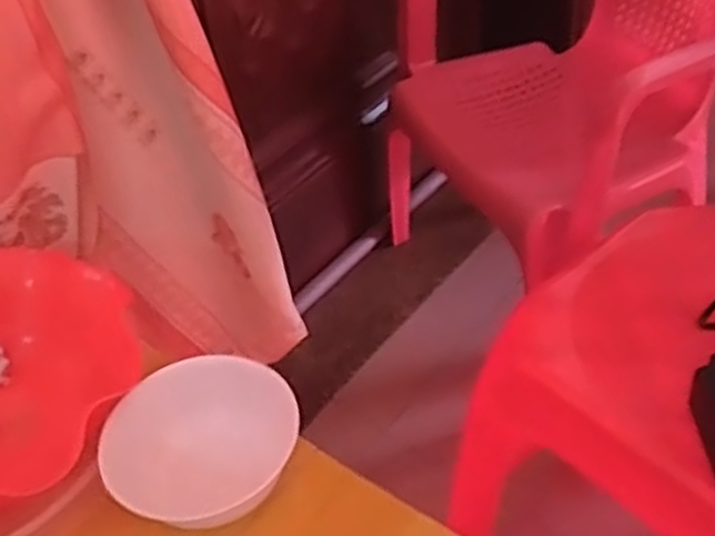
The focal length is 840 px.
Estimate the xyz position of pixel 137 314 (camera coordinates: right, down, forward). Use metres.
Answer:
(-0.200, 0.042, 0.766)

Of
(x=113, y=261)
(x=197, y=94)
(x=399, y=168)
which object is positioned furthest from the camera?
(x=399, y=168)

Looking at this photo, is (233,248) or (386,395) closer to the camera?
(233,248)

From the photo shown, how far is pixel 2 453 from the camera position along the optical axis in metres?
0.552

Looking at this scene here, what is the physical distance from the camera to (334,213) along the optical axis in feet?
4.336

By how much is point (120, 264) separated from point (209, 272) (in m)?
0.075

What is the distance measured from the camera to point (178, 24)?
563 millimetres

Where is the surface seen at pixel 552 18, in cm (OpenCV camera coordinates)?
(32.5, -41.6, 139.5)

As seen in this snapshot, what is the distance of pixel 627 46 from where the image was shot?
1185 millimetres

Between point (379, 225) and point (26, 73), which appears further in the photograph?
point (379, 225)

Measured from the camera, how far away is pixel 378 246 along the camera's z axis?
1.406m

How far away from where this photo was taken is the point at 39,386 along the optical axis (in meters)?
0.594

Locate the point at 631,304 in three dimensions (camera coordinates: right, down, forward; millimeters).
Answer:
(213, 29, 647)

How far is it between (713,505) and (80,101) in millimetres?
516

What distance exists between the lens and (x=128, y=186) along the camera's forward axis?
2.245 ft

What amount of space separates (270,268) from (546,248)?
398mm

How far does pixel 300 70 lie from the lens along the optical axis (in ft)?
3.801

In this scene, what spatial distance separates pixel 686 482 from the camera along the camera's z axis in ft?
1.782

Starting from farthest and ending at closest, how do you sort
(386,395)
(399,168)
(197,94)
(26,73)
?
(399,168) > (386,395) > (197,94) > (26,73)

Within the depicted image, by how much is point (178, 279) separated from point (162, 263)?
0.019 metres

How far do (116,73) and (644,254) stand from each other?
1.440 ft

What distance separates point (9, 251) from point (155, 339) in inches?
7.56

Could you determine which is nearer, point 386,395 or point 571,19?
point 386,395
